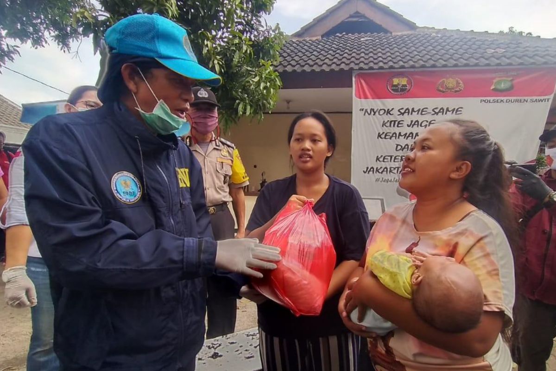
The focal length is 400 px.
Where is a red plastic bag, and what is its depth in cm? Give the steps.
Location: (299, 261)
Endpoints: (297, 315), (308, 201)
Size in pixels = √((308 − 297)² + (315 − 201)²) = 115 px
True size ≈ 29.3 cm
Distance from the camera = focal length × true size / size in pixels = 400 × 29.3 / 115 = 101.9 cm
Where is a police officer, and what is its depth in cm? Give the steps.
Location: (218, 198)
Endpoints: (207, 89), (225, 334)
Size in pixels = √((225 − 207)² + (334 − 89)²) = 246 px
True size ≈ 140.1 cm
Distance from the camera = focal length × true size / size in pixels = 400 × 140.1 / 246 = 227.8 cm
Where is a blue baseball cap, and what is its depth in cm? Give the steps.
Location: (159, 45)
Endpoints: (116, 24), (221, 78)
Size in pixels = √((221 − 116)² + (78 − 24)²) = 118 px
True size ≈ 27.3 cm
Distance from the camera = focal length × true size / size in pixels = 400 × 27.3 / 118 = 92.5 cm
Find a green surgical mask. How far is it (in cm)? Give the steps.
Location: (160, 116)
Endpoints: (137, 68), (174, 131)
Size in pixels = √((174 − 137)² + (131 − 68)²) = 73 px
True size ≈ 17.5 cm
Distance from the camera = focal length × true size / size in pixels = 400 × 17.5 / 73 = 95.9 cm
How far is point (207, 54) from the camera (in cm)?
273.8
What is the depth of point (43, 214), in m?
0.769
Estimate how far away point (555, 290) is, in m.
1.619
